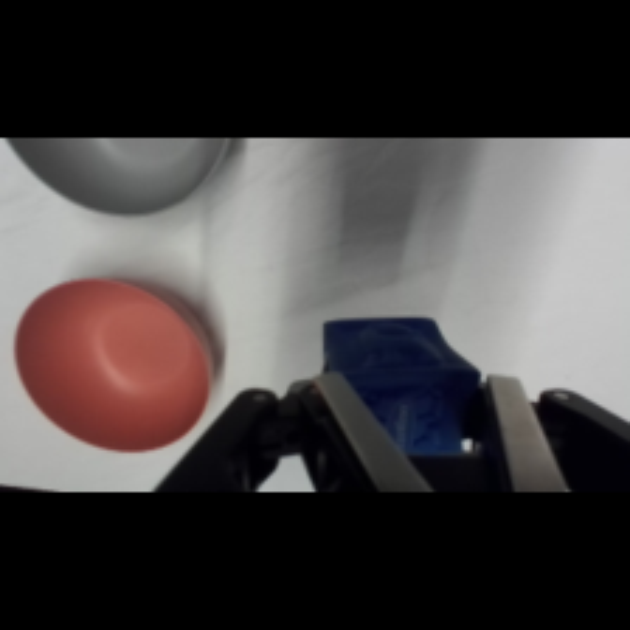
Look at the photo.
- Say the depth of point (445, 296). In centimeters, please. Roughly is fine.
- roughly 34 centimeters
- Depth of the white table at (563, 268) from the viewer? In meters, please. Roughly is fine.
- roughly 0.33 meters
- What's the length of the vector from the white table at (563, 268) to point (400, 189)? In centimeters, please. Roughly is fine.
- roughly 18 centimeters
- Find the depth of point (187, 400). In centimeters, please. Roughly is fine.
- roughly 35 centimeters
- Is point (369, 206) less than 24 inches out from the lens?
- yes
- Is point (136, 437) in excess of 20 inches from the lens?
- no
